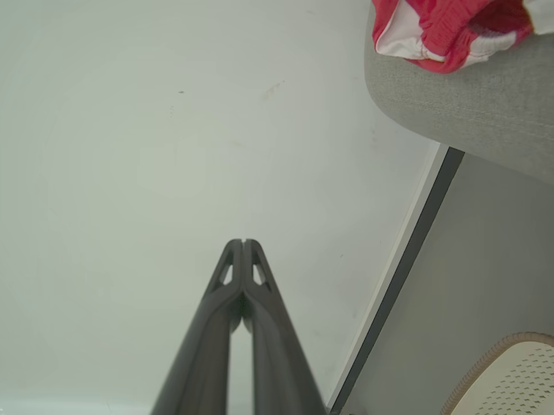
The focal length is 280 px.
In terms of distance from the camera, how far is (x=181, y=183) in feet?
1.900

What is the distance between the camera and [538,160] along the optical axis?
0.677 ft

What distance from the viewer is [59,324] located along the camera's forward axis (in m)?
0.681

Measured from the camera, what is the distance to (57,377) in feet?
2.510

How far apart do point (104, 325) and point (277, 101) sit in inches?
28.80

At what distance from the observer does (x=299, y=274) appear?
2.373 ft

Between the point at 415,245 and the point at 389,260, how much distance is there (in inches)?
2.87

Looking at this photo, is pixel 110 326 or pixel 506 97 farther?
pixel 110 326

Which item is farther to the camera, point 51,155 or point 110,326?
point 110,326

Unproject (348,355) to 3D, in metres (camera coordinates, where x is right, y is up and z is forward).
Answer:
(0.227, -0.474, 0.886)

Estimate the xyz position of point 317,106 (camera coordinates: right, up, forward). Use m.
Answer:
(0.074, 0.192, 0.559)

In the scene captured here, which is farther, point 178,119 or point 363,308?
point 363,308

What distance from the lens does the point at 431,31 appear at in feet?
0.633

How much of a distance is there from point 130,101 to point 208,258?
1.227 feet

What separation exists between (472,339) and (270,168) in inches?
20.85

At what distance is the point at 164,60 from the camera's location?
48.4cm

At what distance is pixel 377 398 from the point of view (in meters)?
0.816

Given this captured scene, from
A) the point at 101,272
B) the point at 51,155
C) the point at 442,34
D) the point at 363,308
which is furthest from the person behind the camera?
the point at 363,308

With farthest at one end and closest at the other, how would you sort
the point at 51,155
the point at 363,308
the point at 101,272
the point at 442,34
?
the point at 363,308
the point at 101,272
the point at 51,155
the point at 442,34

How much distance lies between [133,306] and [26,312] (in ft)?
0.952

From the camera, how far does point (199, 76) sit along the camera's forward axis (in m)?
0.504

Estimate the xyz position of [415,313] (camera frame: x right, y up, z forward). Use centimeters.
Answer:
(35.0, -27.1, 72.6)

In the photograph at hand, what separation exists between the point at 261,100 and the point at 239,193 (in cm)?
18.9
